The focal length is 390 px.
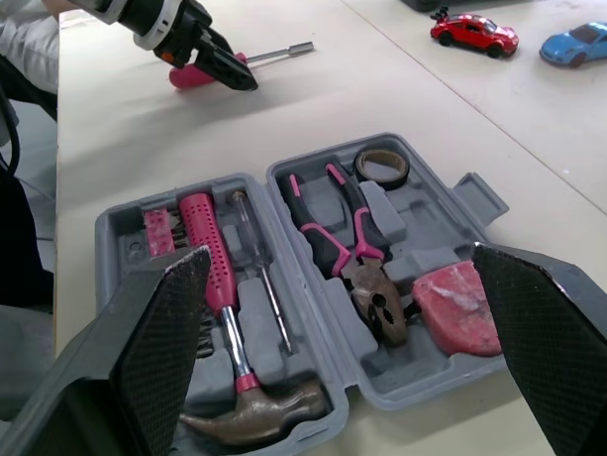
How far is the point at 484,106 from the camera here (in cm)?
37.5

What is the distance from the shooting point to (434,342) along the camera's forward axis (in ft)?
0.71

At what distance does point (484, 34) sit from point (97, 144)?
433 millimetres

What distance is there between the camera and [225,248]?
0.27 metres

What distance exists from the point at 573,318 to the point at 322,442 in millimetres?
150

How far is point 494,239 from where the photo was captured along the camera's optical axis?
26.9cm

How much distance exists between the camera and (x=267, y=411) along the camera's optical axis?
19.5cm

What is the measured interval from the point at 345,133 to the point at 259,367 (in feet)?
0.75

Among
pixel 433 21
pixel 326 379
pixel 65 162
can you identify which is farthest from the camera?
pixel 433 21

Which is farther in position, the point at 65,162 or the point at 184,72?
the point at 184,72

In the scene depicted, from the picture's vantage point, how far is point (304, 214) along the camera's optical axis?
0.911 ft

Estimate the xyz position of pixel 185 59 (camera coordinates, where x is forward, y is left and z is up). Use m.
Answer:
(0.379, 0.116, 0.165)

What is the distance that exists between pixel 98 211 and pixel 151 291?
285mm

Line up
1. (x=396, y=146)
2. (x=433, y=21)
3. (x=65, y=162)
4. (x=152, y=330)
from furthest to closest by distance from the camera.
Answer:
(x=433, y=21), (x=65, y=162), (x=396, y=146), (x=152, y=330)

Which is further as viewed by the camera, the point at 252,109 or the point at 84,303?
the point at 252,109

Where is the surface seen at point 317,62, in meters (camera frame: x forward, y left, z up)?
(0.450, -0.016, 0.193)

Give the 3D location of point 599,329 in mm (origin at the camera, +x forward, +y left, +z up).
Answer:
(60, -47, -16)

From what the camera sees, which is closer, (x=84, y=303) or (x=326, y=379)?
(x=326, y=379)

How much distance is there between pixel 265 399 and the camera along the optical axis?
0.653 feet

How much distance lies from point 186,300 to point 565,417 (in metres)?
0.08

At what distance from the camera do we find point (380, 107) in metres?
0.38

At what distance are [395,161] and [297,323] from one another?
164 millimetres

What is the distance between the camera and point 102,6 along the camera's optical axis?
1.046ft
